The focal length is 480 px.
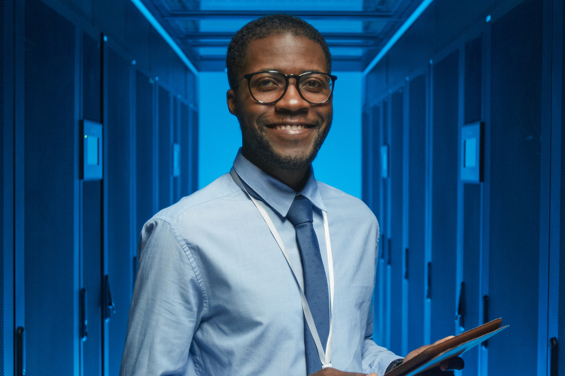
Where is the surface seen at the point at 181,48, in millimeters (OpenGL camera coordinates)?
(-1137, 1569, -5369)

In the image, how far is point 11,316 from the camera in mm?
1672

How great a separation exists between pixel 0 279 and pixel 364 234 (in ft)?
4.08

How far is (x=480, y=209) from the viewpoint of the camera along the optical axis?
7.62ft

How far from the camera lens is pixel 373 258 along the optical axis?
1.25 m

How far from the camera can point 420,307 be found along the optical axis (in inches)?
136

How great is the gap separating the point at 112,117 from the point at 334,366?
2.29m

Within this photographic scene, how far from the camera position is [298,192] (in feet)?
3.83

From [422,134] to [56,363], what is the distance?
2622 millimetres

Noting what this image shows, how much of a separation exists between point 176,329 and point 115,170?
7.19ft

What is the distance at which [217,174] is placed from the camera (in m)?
6.84

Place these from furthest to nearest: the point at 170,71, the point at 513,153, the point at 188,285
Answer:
the point at 170,71 > the point at 513,153 > the point at 188,285

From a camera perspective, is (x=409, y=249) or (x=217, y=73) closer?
(x=409, y=249)

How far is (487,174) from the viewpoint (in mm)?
2255

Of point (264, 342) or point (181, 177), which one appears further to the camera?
point (181, 177)

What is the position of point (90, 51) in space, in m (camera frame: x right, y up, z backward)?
(-1.03, 0.73, -2.55)

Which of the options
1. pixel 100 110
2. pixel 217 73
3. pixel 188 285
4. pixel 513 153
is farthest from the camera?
pixel 217 73

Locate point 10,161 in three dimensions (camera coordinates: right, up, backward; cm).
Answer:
(-96, 9, -167)

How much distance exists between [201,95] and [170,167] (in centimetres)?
240

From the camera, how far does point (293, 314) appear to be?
3.38 feet

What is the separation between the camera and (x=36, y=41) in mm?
1893

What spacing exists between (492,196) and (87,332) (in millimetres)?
2135

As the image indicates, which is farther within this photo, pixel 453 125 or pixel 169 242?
pixel 453 125
